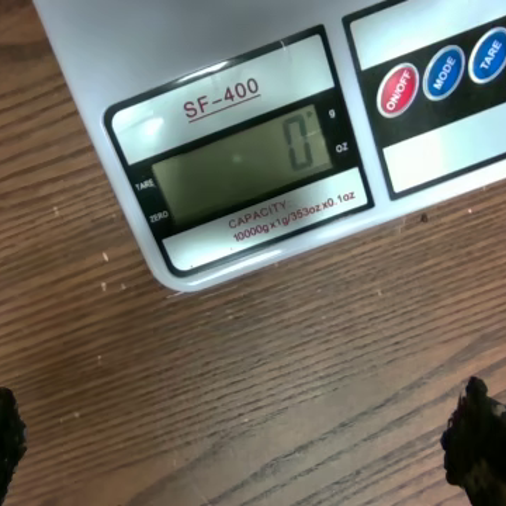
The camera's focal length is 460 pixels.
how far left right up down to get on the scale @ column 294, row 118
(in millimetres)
right 15 mm / up 49 mm

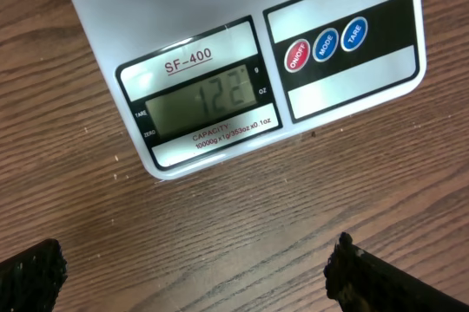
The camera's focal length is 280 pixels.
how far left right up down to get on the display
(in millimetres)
left 7 mm / up 33 mm

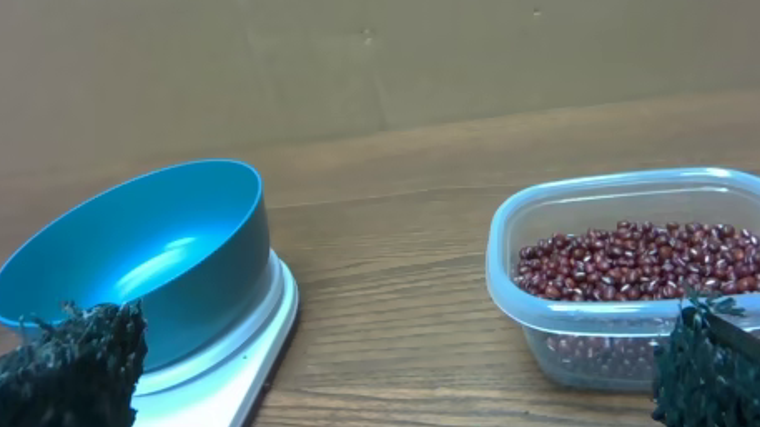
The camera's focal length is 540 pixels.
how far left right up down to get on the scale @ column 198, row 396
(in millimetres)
left 123 mm / down 195 mm

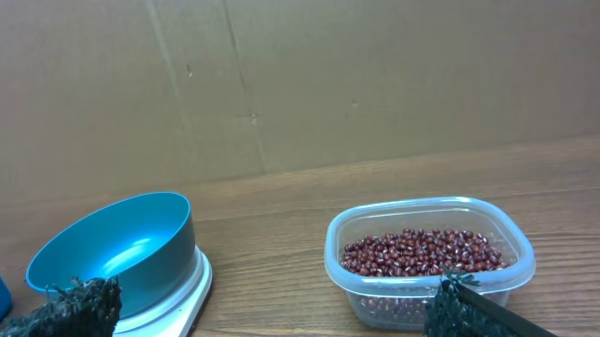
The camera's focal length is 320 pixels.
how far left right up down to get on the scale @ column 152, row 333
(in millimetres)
left 123 mm / down 195 mm

